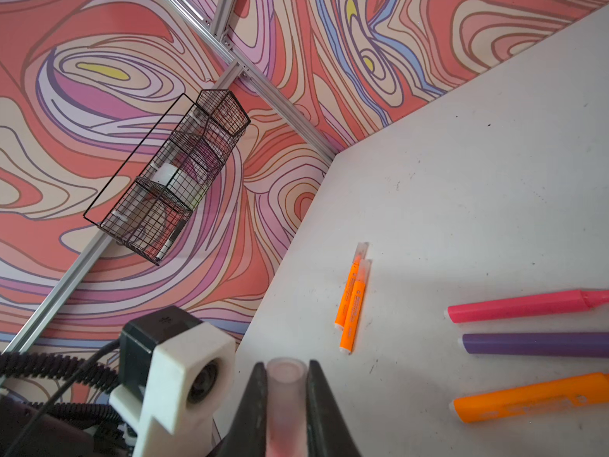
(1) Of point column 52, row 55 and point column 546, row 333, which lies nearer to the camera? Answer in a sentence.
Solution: The closer one is point column 546, row 333.
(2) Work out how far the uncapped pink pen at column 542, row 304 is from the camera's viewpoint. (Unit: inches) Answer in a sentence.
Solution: That's 8.7 inches.
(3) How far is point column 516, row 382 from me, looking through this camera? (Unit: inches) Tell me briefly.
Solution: Around 8.4 inches.
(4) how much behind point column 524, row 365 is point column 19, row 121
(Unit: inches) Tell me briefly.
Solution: Around 10.2 inches deeper.
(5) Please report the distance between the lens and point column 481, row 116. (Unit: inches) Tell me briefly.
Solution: 16.4 inches from the camera.
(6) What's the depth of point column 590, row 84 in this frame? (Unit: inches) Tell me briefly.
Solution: Close to 12.3 inches.
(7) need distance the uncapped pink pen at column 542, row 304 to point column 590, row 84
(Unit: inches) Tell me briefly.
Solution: Looks like 10.1 inches.
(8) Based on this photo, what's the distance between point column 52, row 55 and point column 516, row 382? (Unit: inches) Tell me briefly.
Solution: Roughly 35.1 inches in a straight line.
